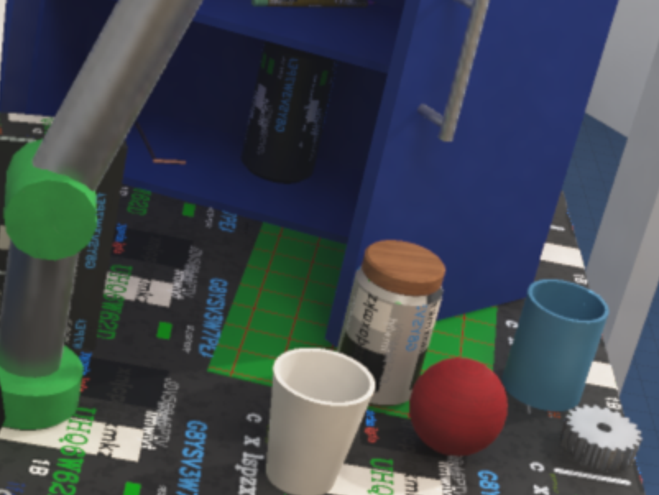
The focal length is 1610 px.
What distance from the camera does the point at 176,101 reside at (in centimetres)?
157.4

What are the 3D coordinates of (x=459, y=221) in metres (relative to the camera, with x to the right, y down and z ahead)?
(0.104, -0.021, 1.294)

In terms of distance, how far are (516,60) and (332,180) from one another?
334 mm

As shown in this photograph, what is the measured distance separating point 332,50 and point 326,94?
11.3cm

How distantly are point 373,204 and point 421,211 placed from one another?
0.186ft

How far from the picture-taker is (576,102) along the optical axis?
4.327 ft

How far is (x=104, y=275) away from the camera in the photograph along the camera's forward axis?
1.173 m

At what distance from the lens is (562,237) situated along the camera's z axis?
154.7 cm

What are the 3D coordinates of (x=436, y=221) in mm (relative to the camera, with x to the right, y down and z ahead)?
(84, -21, 1274)

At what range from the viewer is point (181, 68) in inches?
61.35

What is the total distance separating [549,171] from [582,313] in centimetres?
13.4

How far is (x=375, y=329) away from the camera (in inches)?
46.26

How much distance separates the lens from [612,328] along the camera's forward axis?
261.2cm

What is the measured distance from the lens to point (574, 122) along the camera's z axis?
4.366 ft

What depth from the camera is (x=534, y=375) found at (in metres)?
1.246

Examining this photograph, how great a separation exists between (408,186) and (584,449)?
0.240 m

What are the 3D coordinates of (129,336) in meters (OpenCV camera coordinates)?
(-0.151, 0.067, 1.228)
